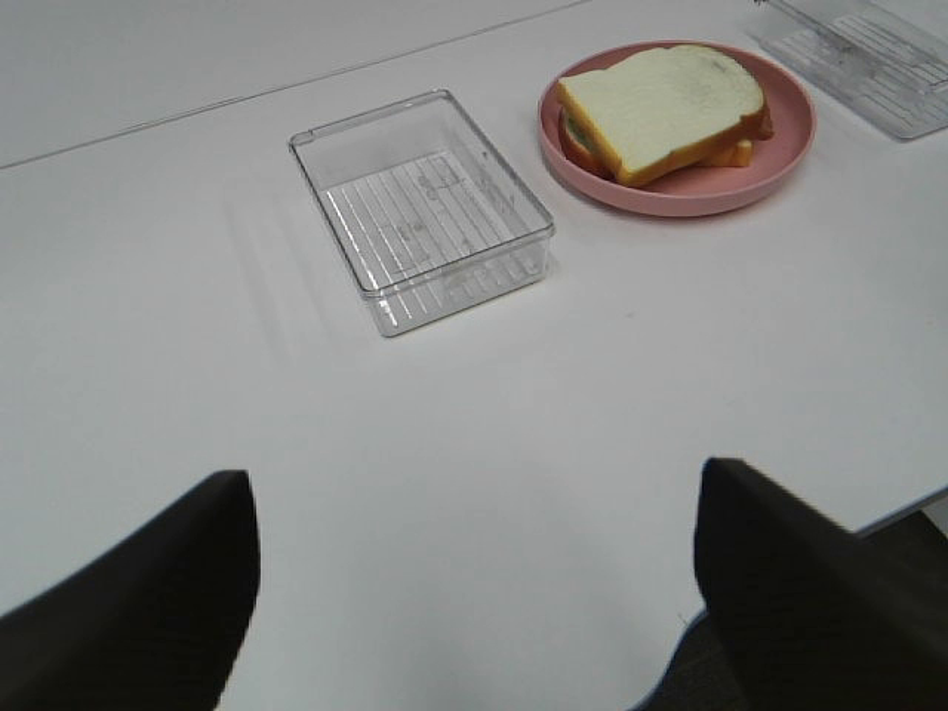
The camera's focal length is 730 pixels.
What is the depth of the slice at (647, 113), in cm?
57.7
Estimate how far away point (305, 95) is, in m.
0.68
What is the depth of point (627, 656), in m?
0.34
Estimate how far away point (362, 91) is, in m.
0.68
